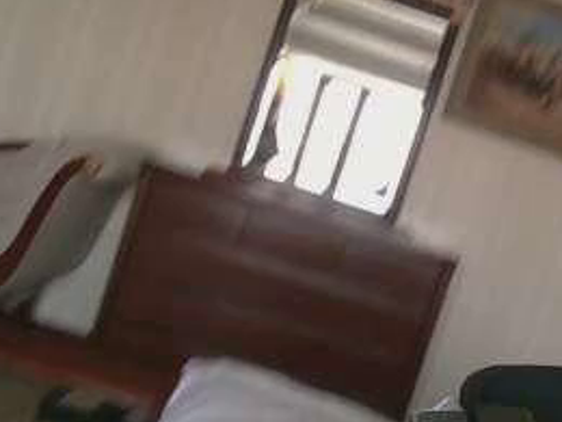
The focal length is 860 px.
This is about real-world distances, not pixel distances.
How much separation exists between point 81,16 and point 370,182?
1.273 metres

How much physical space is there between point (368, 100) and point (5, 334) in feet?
6.536

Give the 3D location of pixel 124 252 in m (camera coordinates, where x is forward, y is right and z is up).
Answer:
(3.001, -0.519, -0.139)

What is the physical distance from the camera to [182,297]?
2985mm

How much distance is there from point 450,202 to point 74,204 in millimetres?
1409

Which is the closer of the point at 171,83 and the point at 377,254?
the point at 377,254

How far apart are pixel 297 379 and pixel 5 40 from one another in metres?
1.711

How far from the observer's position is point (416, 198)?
3.354m

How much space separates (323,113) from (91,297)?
3.679 ft

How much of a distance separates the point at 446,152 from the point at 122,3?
1371 millimetres

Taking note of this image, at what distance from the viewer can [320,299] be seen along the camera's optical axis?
2952 mm

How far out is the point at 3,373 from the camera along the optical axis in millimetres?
3088

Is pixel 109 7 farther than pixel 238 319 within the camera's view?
Yes

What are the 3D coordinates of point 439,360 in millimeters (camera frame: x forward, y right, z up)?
(3377, 637, -599)

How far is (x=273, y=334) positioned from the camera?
116.81 inches

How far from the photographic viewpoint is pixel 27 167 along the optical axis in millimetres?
3151

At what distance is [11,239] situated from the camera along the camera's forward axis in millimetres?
2775

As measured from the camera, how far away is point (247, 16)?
337.4 cm

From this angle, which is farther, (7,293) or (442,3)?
(442,3)

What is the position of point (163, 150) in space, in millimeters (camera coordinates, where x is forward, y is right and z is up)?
(3423, -445, 235)

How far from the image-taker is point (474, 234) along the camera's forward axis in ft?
10.965
